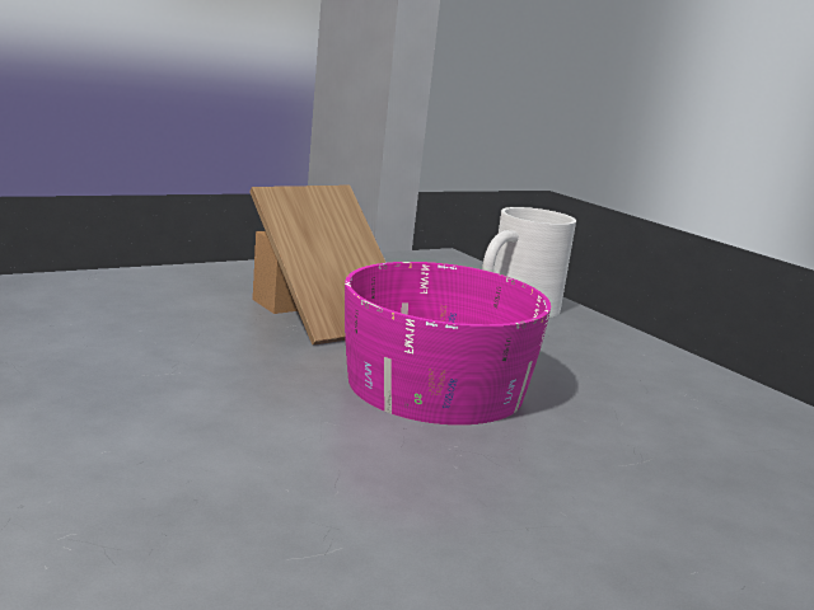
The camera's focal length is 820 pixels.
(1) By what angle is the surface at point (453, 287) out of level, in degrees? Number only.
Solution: 85
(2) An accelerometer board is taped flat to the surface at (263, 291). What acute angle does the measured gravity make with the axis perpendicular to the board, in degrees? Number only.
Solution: 90
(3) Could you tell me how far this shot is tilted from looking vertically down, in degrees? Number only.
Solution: 72
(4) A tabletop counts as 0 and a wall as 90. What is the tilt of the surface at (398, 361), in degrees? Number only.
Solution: 84
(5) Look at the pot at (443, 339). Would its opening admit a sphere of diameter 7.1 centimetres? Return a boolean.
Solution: True
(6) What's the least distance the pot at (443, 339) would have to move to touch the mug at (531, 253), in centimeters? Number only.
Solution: 9.4
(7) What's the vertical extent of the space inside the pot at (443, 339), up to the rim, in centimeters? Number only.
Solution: 6.7
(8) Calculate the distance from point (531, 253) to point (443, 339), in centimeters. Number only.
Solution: 26.1
